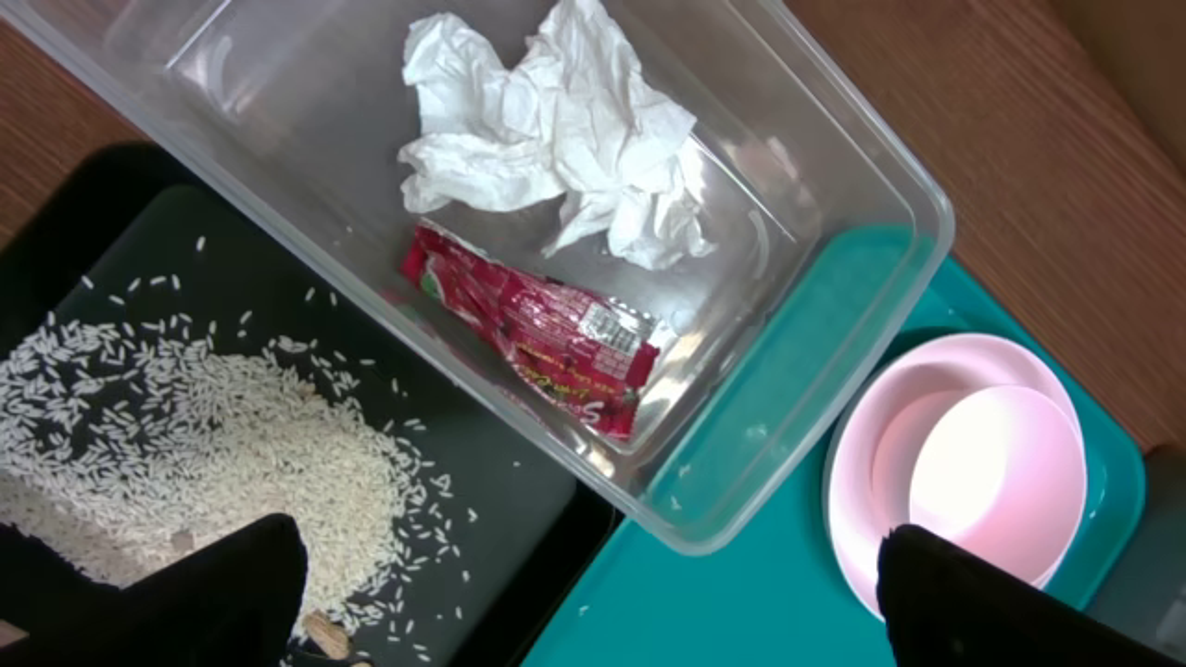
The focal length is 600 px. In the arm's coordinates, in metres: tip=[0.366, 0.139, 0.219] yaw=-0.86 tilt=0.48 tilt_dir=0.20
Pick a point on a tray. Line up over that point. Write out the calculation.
Tray: pixel (760, 599)
Going straight down, the gripper lands at: (506, 412)
Offset right in the picture ~ 0.160 m
Offset up in the picture ~ -0.133 m
Picture right, in the arm's axes = (cos(yaw), sin(yaw)) = (cos(-0.86), sin(-0.86)) = (0.652, -0.758)
Picture up, in the arm's axes = (-sin(yaw), cos(yaw)) = (0.758, 0.652)
Move = offset right * picture right + offset up * picture up = 0.160 * (0.652, -0.758) + (-0.133) * (0.758, 0.652) = (0.004, -0.208) m
New position = tip + move = (0.366, 0.139) + (0.004, -0.208) = (0.370, -0.069) m
Distance to move = sqrt(0.004**2 + (-0.208)**2) = 0.208 m
Lined up before moving (within 0.02 m)? 0.208 >= 0.02, so no
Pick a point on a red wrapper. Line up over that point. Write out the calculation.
Red wrapper: pixel (569, 339)
Going straight down, the gripper lands at: (506, 412)
Offset right in the picture ~ 0.039 m
Offset up in the picture ~ 0.023 m
Picture right, in the arm's axes = (cos(yaw), sin(yaw)) = (cos(-0.86), sin(-0.86)) = (0.652, -0.758)
Picture up, in the arm's axes = (-sin(yaw), cos(yaw)) = (0.758, 0.652)
Move = offset right * picture right + offset up * picture up = 0.039 * (0.652, -0.758) + 0.023 * (0.758, 0.652) = (0.043, -0.015) m
New position = tip + move = (0.366, 0.139) + (0.043, -0.015) = (0.409, 0.124) m
Distance to move = sqrt(0.043**2 + (-0.015)**2) = 0.046 m
Lined up before moving (within 0.02 m)? 0.046 >= 0.02, so no
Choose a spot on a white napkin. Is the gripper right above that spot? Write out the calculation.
White napkin: pixel (549, 128)
Going straight down, the gripper lands at: (506, 412)
Offset right in the picture ~ 0.022 m
Offset up in the picture ~ 0.117 m
Picture right, in the arm's axes = (cos(yaw), sin(yaw)) = (cos(-0.86), sin(-0.86)) = (0.652, -0.758)
Picture up, in the arm's axes = (-sin(yaw), cos(yaw)) = (0.758, 0.652)
Move = offset right * picture right + offset up * picture up = 0.022 * (0.652, -0.758) + 0.117 * (0.758, 0.652) = (0.103, 0.060) m
New position = tip + move = (0.366, 0.139) + (0.103, 0.060) = (0.469, 0.199) m
Distance to move = sqrt(0.103**2 + 0.060**2) = 0.119 m
Lined up (within 0.02 m)? 0.119 >= 0.02, so no
